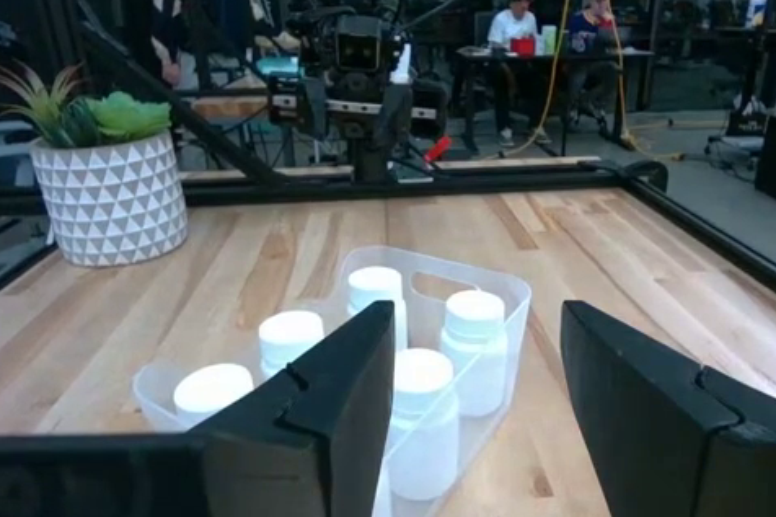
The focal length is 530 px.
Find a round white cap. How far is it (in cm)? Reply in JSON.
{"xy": [476, 312], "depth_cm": 31.6}
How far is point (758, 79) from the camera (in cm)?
364.8
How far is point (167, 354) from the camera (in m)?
0.407
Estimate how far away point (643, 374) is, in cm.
7.3
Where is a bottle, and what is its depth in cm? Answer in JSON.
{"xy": [486, 361], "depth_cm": 28.4}
